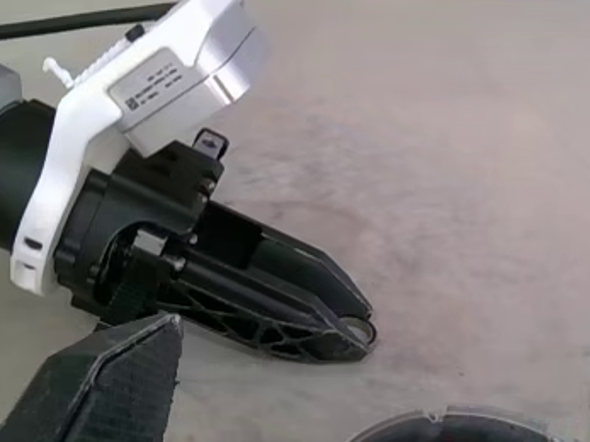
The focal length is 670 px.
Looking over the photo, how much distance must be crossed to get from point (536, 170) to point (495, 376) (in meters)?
0.168

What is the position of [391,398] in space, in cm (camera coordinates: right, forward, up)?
(3.4, 22.6, -6.2)

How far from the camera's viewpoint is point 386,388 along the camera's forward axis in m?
0.230

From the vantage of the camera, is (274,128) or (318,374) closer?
(318,374)

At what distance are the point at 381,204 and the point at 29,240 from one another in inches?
6.83

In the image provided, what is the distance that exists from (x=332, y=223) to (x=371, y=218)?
20 mm

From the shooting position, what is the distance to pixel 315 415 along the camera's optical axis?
218 millimetres

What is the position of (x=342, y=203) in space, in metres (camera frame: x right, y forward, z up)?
(0.024, 0.332, 0.008)

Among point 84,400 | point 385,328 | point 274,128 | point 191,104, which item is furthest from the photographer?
point 274,128

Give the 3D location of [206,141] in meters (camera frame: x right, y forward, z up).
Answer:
(-0.033, 0.260, 0.029)

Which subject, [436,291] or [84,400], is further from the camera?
[436,291]

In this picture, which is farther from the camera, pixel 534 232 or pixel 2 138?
pixel 534 232

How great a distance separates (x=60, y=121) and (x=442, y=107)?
289mm

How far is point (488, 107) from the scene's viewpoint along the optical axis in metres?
0.436

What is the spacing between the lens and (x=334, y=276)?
0.247 metres

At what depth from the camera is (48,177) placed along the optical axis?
20.4 centimetres

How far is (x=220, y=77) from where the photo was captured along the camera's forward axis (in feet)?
0.633

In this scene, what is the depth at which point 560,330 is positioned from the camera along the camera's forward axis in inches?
10.26

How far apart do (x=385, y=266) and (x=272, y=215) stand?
0.203ft

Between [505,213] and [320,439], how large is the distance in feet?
0.567

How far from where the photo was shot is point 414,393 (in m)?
0.229

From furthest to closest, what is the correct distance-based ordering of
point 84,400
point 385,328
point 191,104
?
point 385,328, point 191,104, point 84,400

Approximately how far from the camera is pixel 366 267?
0.948 ft
